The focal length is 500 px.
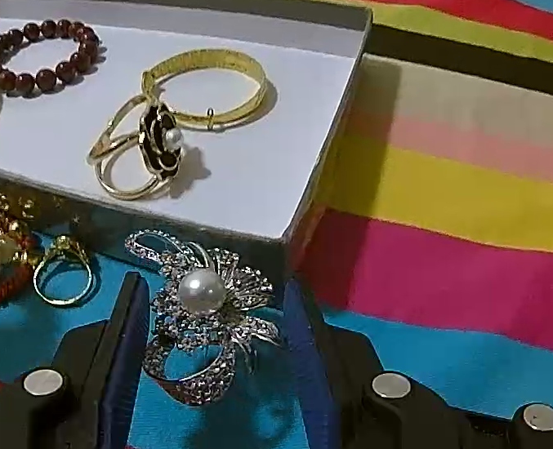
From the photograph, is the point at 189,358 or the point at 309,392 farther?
the point at 189,358

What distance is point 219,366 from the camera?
4.71 inches

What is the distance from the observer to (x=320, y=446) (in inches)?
3.21

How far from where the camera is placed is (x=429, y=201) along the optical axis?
198mm

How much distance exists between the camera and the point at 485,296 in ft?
0.544

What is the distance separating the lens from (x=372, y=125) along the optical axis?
233mm

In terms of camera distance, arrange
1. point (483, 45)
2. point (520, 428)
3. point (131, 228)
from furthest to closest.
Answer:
point (483, 45), point (131, 228), point (520, 428)

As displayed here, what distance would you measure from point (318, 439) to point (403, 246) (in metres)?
0.110

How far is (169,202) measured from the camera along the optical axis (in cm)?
19.0

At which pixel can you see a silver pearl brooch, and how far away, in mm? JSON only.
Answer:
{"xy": [202, 313], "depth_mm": 117}

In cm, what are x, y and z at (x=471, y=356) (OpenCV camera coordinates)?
(6.3, 4.3, 15.0)

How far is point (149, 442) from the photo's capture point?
0.422 ft

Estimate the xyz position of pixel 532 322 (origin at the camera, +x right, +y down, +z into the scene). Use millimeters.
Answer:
(90, 36, 158)

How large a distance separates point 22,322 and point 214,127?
119 millimetres

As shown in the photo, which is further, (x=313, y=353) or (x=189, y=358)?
(x=189, y=358)

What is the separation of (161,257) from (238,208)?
55mm

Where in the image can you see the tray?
(305, 187)

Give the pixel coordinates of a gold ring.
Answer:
(63,277)

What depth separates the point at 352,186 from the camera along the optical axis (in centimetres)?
20.3

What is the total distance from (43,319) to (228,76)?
15.6 cm
